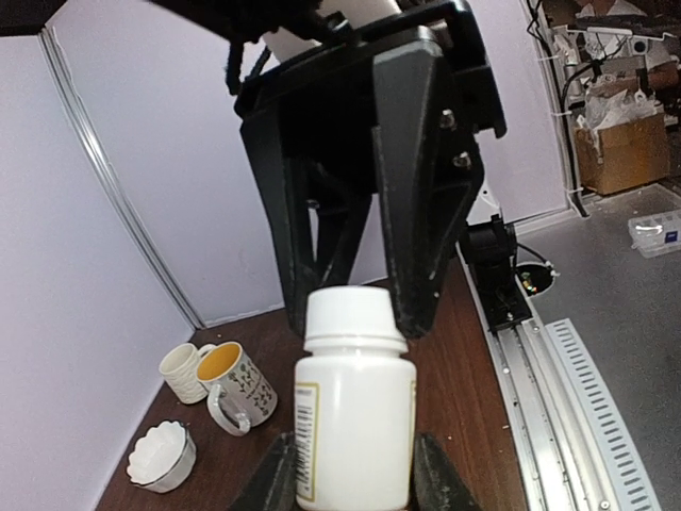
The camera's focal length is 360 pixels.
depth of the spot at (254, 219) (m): 0.800
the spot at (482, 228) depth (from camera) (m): 0.485
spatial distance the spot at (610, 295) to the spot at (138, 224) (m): 1.040
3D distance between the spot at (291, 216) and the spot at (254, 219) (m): 0.725
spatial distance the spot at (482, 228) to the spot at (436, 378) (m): 0.221
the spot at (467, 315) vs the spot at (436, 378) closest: spot at (436, 378)
